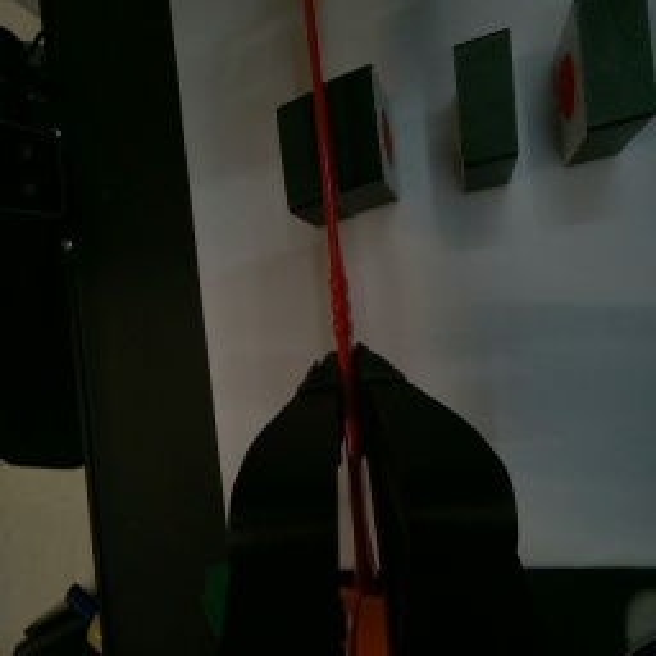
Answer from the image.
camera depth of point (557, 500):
17.9cm
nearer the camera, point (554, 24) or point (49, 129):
point (554, 24)
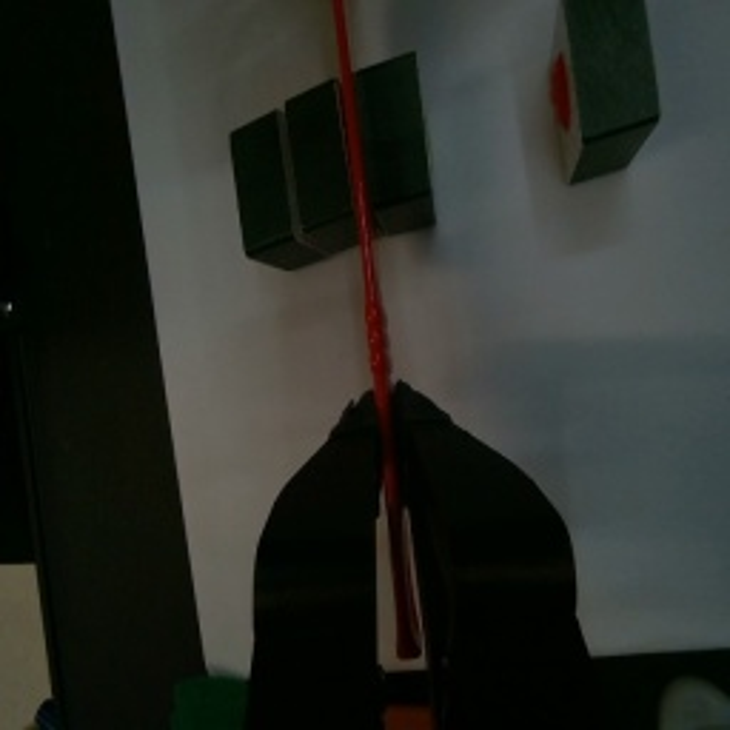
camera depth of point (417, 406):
12.1cm
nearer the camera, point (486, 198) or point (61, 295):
point (486, 198)
